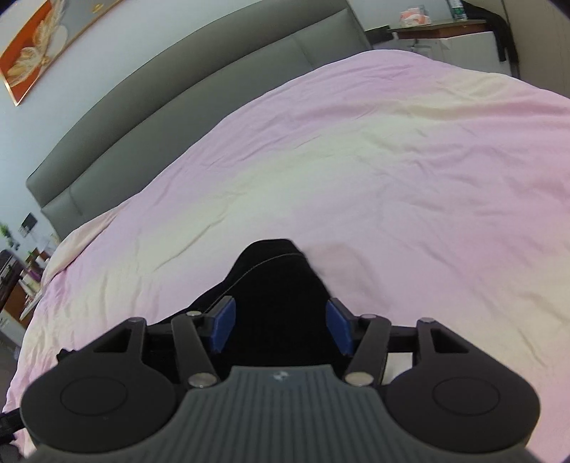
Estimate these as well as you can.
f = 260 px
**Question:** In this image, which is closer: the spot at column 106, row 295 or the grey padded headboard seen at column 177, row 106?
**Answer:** The spot at column 106, row 295

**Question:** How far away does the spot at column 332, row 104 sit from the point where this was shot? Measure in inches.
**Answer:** 21.6 in

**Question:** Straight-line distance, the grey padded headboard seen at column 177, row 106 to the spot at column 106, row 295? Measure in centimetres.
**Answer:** 75.0 cm

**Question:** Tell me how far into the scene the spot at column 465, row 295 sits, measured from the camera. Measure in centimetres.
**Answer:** 22.0 cm

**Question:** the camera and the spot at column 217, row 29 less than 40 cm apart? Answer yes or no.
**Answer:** No

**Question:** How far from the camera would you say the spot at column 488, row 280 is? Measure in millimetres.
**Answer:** 212 mm

